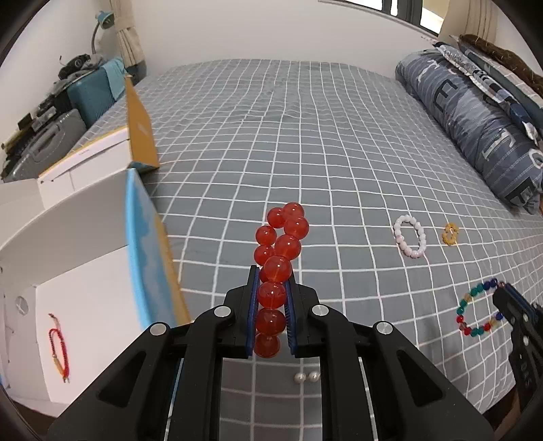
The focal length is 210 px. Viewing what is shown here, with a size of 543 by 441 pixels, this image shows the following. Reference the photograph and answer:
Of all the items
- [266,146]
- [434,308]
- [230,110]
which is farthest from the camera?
[230,110]

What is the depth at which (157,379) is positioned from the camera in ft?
0.140

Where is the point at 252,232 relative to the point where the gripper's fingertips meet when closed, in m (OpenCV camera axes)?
(-0.023, -0.022, 0.148)

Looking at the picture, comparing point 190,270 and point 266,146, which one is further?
point 266,146

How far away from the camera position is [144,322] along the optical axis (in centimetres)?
10.0

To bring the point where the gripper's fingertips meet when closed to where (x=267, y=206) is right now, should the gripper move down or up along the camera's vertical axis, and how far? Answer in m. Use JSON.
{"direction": "up", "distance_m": 0.059}

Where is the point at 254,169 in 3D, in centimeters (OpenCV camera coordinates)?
(-2.9, -9.5, 36.5)

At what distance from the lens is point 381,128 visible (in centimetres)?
52.1

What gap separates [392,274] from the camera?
0.236 m

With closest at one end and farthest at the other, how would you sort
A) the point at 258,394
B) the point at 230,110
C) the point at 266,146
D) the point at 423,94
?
the point at 258,394 < the point at 266,146 < the point at 230,110 < the point at 423,94

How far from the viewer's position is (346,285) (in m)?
0.230

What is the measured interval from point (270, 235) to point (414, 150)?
1.850ft

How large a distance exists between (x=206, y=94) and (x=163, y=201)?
0.552 metres

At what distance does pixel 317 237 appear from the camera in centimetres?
27.3

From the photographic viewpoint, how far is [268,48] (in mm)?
773

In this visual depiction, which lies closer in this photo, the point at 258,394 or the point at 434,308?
the point at 258,394

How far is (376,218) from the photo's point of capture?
0.296 m

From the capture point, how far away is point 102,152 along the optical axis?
32.3cm

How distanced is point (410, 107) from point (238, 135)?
30.20 inches

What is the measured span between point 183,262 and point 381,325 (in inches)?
9.43

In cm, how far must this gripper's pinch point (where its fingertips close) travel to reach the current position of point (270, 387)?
13.7

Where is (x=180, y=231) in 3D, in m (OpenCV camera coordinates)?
(-0.126, 0.012, 0.276)

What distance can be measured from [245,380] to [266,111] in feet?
2.006

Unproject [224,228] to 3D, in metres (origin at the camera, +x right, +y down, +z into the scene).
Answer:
(-0.062, 0.008, 0.280)

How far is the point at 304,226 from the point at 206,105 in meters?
0.643

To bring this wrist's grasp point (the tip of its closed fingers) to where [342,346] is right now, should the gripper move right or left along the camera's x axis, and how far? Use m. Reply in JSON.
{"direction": "right", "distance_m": 0.023}

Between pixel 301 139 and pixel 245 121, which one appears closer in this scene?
pixel 301 139
